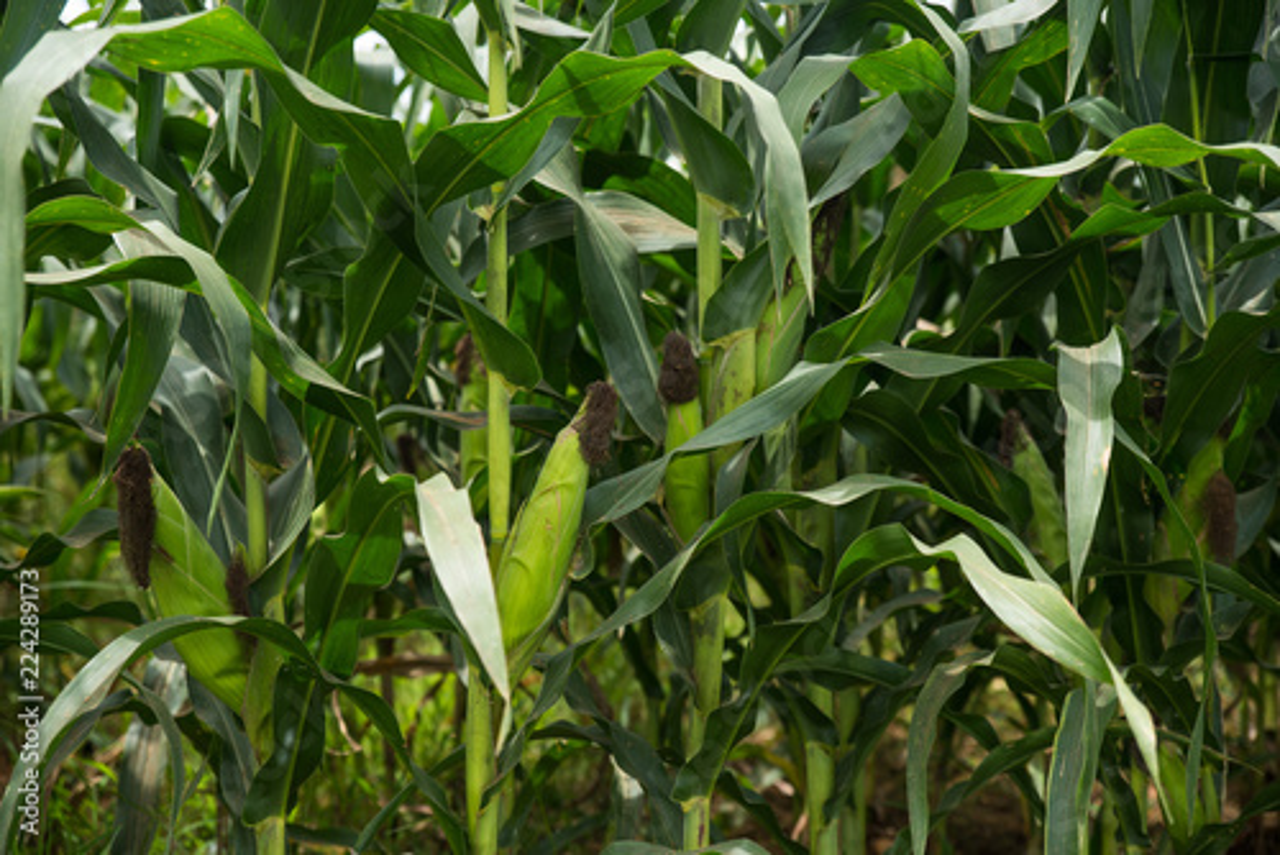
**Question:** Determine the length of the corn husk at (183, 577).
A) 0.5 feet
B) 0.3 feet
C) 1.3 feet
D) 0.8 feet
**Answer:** D)

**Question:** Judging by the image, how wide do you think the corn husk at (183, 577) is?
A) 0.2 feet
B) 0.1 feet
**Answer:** A)

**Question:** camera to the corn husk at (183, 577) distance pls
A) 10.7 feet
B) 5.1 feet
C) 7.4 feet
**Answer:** B)

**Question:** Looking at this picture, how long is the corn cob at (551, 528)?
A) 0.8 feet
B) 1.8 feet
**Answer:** A)

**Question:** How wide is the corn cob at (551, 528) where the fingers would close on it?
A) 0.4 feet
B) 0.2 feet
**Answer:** B)

